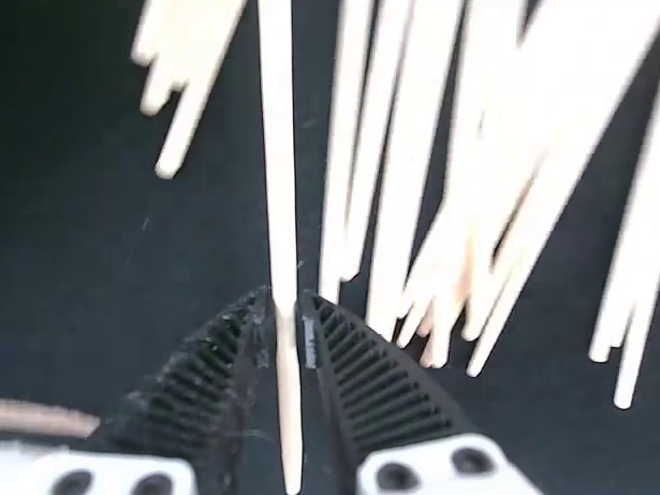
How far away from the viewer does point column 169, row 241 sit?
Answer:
~15.7 centimeters
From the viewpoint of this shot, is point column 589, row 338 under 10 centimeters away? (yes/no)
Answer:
No
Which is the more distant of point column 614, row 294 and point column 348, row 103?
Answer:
Point column 614, row 294
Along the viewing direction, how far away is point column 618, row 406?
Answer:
~20.4 centimeters
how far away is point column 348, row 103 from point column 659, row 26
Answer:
~9.9 centimeters
